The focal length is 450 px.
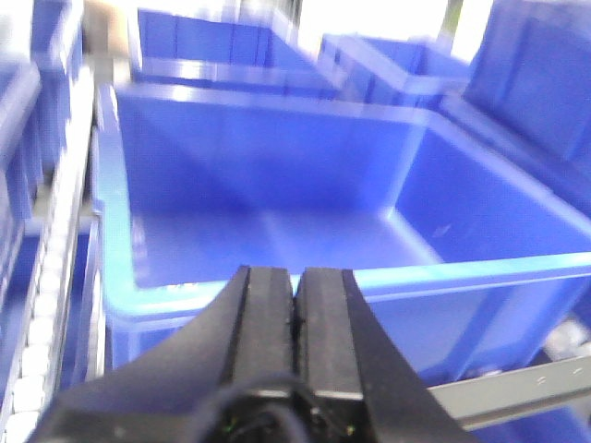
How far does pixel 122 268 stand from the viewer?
276mm

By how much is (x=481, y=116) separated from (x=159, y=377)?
2.532ft

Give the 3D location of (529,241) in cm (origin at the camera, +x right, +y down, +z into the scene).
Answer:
(28.6, 4.7, 53.0)

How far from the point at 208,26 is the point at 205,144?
69.5 cm

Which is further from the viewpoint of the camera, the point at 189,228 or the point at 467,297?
the point at 189,228

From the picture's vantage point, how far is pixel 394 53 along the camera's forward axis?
3.862 ft

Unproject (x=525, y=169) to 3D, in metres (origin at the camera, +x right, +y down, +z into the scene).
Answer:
(0.341, -0.045, 0.641)

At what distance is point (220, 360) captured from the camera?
7.7cm

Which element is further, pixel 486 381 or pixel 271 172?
pixel 271 172

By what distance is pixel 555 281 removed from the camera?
1.362 feet

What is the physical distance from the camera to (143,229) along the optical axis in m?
0.575

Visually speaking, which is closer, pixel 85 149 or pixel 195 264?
pixel 195 264

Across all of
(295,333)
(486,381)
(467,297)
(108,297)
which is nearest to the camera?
(295,333)

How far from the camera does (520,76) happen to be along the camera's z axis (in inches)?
27.23

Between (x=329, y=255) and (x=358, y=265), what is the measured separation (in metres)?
0.041

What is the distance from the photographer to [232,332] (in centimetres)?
8.6

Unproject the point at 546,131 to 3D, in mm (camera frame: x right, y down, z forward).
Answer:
(377, -100, 654)

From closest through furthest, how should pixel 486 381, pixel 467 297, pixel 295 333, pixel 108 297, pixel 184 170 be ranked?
1. pixel 295 333
2. pixel 108 297
3. pixel 467 297
4. pixel 486 381
5. pixel 184 170

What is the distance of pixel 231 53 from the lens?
3.875 ft

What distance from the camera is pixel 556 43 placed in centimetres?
62.6

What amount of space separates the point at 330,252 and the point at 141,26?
0.852 metres

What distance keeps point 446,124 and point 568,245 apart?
24.2cm

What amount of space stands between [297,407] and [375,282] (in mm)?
247
